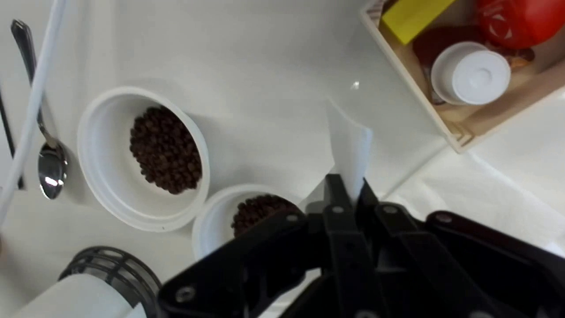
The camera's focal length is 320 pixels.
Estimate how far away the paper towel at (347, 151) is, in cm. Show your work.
True size ≈ 1.9 cm
Endpoints: (332, 153), (370, 148)
Apparent size = √((370 − 332)² + (153 − 148)²) = 38 px
Depth = focal length × true size / apparent size = 320 × 1.9 / 38 = 16.0 cm
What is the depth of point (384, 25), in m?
0.26
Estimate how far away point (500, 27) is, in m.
0.24
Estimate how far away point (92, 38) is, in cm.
36.3
